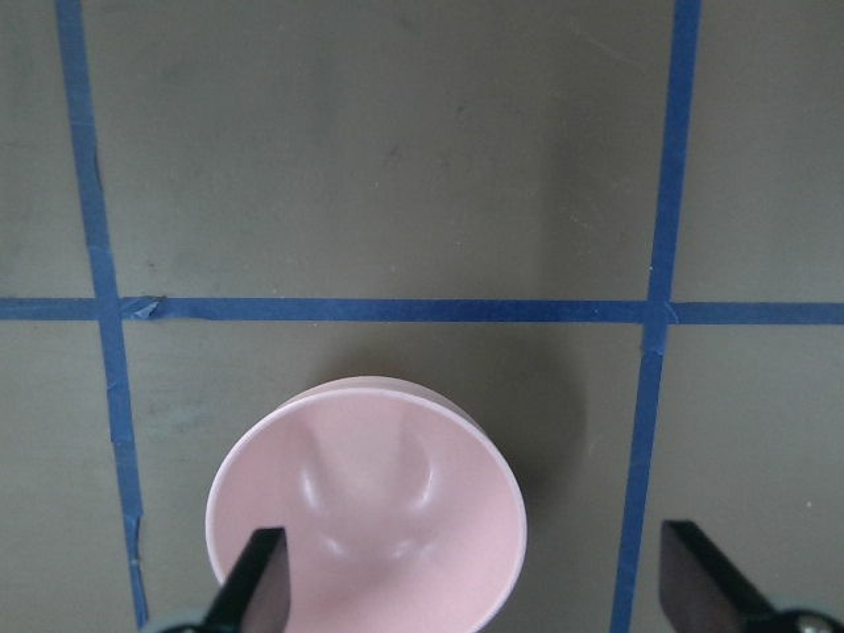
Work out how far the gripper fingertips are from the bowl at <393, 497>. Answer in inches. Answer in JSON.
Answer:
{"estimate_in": 4.8}
